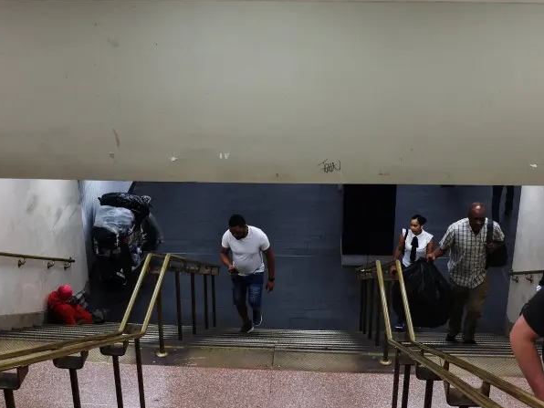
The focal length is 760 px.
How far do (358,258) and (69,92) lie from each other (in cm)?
627

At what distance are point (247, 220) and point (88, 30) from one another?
677 cm

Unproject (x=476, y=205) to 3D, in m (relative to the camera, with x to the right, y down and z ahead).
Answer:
(1.76, 0.01, 6.72)

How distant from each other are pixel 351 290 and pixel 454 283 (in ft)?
8.30

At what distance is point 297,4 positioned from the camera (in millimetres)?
4484

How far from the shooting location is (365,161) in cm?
498

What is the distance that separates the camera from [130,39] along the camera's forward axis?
4606 millimetres

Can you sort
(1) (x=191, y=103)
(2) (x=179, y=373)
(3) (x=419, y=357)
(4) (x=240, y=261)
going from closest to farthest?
(3) (x=419, y=357), (1) (x=191, y=103), (2) (x=179, y=373), (4) (x=240, y=261)

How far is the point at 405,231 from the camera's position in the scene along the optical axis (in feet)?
26.0

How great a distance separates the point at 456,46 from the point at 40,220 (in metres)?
5.93

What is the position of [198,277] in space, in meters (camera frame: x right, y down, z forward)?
(-0.98, 0.97, 10.12)

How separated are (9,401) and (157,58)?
7.79 feet

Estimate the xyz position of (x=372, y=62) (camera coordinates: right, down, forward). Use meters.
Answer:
(0.62, -0.87, 4.65)

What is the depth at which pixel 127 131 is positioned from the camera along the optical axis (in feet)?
16.1

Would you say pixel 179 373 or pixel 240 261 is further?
pixel 240 261

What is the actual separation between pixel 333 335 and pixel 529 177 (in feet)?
11.1

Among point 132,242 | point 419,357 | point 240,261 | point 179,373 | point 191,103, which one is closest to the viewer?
point 419,357

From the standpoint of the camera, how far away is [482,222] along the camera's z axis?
6808 millimetres

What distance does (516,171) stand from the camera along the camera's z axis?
4.97m

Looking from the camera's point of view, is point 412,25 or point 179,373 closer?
point 412,25

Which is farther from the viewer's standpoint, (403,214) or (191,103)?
(403,214)

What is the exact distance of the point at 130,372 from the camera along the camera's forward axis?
20.4 ft

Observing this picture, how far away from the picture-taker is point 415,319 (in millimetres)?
7977
